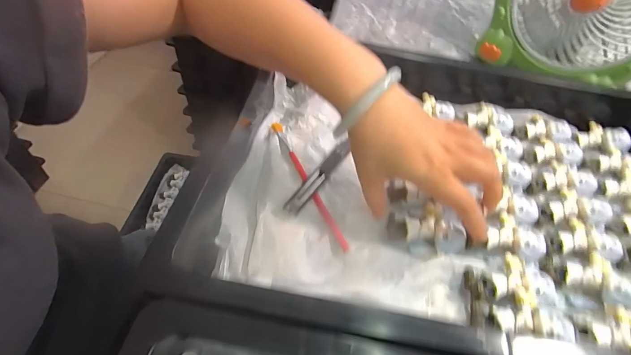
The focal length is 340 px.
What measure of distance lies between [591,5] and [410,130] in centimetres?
38.9

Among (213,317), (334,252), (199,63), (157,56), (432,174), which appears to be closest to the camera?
(213,317)

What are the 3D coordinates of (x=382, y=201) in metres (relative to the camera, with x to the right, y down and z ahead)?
(0.055, 0.020, 0.275)

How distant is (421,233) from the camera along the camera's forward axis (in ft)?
0.916

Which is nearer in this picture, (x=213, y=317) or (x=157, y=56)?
(x=213, y=317)

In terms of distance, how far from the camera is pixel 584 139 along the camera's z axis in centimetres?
37.7

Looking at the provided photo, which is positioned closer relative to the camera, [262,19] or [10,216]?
[10,216]

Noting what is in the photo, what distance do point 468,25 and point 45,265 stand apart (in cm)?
69.7

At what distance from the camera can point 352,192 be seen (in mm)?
318

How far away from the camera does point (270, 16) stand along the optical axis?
0.248 meters

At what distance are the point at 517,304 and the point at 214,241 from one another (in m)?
0.236

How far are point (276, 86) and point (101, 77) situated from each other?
1.630 metres

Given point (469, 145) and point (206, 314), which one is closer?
point (206, 314)

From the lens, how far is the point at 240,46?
27.8cm

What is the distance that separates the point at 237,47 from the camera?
0.280 meters

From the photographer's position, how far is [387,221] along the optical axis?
0.295m

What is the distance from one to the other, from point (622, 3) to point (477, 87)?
19.2 cm

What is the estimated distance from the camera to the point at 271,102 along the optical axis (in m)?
0.393

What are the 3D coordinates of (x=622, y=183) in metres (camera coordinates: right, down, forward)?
(0.303, 0.006, 0.330)

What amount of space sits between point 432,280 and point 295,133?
20.1cm

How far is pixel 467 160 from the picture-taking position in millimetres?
246

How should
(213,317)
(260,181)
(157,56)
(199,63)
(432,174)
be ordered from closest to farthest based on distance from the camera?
(213,317) < (432,174) < (260,181) < (199,63) < (157,56)

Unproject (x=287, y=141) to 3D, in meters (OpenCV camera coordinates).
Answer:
(-0.029, -0.038, 0.359)
